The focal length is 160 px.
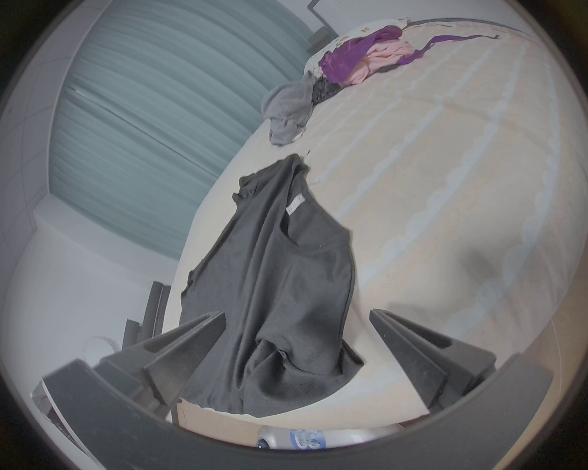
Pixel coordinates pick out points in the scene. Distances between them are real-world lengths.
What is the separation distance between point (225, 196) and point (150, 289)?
2.299 meters

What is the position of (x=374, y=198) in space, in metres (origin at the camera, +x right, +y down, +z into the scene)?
(0.083, -0.038, 0.150)

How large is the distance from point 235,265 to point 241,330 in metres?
0.123

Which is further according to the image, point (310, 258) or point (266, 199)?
point (266, 199)

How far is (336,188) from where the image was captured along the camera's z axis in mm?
196

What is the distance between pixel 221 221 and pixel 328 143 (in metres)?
0.408

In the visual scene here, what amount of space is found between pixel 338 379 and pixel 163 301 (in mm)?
2582

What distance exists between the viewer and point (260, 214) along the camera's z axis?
0.283 metres

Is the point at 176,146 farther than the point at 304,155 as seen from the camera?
Yes

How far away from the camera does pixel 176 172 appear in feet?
4.509

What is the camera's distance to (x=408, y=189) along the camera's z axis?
0.126 m

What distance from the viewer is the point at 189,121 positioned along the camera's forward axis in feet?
3.592

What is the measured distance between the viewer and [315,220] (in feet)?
0.639

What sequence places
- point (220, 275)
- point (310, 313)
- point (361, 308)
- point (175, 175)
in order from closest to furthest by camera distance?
point (361, 308) < point (310, 313) < point (220, 275) < point (175, 175)

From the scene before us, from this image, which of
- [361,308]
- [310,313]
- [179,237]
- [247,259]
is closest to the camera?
[361,308]

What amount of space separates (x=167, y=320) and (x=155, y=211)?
1.636 m

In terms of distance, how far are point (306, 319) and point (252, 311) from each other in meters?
0.077

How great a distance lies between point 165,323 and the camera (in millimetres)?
618

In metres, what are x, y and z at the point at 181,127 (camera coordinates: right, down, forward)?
(-1.041, -1.004, 1.102)

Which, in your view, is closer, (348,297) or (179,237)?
(348,297)

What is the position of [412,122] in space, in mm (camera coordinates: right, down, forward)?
(150, -142, 143)

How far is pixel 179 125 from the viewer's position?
108.5 cm

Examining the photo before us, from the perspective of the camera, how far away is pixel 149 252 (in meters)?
1.914
